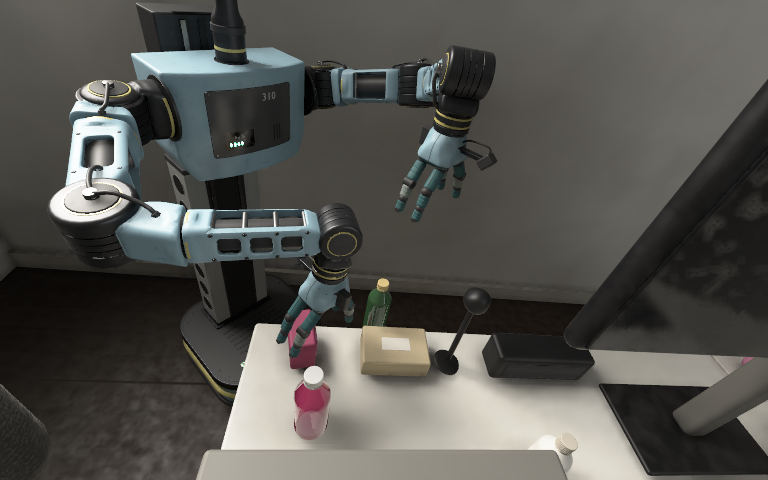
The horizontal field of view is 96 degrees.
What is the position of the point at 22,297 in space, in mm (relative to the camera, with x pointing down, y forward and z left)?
(255, 1535, 1601)

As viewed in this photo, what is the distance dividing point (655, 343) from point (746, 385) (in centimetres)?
32.2

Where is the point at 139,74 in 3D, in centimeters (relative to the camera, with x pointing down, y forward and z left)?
(-32.2, 67.4, 47.5)

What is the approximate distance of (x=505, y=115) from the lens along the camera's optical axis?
1.34 meters

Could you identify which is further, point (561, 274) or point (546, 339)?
point (561, 274)

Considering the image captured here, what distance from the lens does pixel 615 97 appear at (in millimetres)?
1316

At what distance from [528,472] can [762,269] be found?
13.74 inches

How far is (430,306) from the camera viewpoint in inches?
73.77

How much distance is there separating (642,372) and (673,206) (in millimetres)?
684

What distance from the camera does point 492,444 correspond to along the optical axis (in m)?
0.65

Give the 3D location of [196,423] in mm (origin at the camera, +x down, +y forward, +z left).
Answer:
(669, 1263, 683)

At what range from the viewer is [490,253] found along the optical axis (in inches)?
71.05

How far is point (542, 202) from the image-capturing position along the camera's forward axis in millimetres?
1613

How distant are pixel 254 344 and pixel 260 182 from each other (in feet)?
2.96

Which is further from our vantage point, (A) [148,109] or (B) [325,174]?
(B) [325,174]

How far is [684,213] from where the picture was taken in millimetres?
345

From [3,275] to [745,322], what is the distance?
98.34 inches

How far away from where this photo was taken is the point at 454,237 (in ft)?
5.65

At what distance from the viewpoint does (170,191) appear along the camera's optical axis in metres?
1.47

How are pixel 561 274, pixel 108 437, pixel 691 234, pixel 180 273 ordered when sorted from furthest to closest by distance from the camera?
pixel 561 274, pixel 180 273, pixel 108 437, pixel 691 234

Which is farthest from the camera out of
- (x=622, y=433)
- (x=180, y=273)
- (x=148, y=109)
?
(x=180, y=273)

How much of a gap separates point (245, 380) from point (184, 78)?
1.885ft

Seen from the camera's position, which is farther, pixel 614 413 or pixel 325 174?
pixel 325 174
